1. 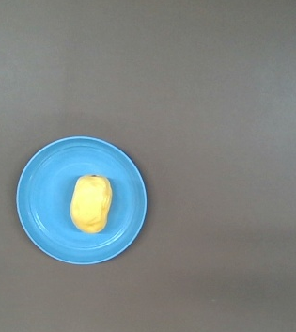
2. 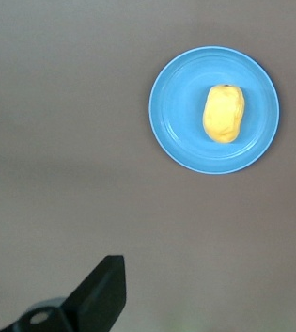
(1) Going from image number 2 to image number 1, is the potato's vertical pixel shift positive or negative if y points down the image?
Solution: Positive.
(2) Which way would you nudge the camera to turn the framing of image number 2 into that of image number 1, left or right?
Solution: Right.
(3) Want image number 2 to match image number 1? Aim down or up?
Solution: Up.
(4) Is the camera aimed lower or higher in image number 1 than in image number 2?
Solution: Higher.
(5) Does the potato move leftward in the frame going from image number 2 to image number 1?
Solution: Yes.
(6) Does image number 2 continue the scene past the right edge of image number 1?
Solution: No.
